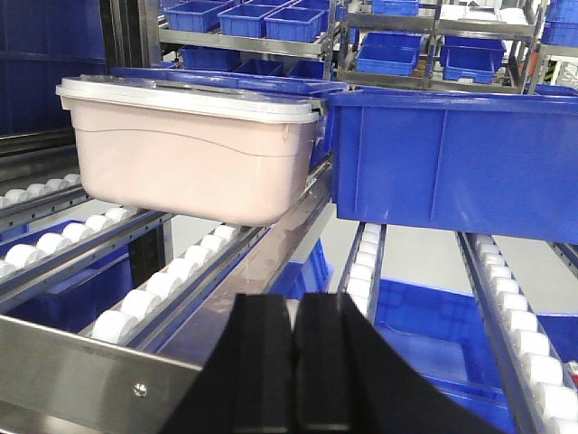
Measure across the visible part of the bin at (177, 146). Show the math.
True size ≈ 29.1 cm
Edge pixels: (74, 131), (309, 166)
Apparent size = √((309 − 74)² + (166 − 131)²) = 238 px
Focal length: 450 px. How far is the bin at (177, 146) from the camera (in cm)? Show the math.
Depth = focal length × true size / apparent size = 450 × 29.1 / 238 = 55.0 cm
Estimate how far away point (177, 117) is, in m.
0.495
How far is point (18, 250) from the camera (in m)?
0.429
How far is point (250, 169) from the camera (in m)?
0.502
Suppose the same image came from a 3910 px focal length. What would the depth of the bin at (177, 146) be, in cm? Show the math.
Depth = focal length × true size / apparent size = 3910 × 29.1 / 238 = 478.1 cm
